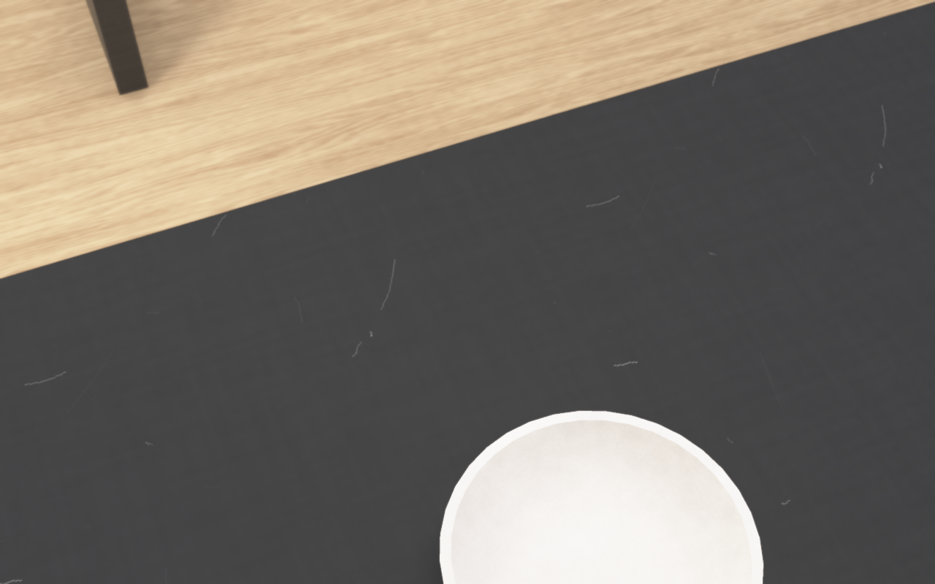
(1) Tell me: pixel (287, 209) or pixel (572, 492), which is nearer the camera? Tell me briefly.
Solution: In the depth comparison of pixel (287, 209) and pixel (572, 492), the closer one is pixel (572, 492).
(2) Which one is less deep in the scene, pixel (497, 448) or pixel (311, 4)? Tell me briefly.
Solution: Comparing pixel (497, 448) with pixel (311, 4), the nearer to the camera is pixel (497, 448).
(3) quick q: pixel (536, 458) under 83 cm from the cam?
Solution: yes
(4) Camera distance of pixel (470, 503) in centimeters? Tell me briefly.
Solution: The camera is separated from pixel (470, 503) by 35.2 cm.
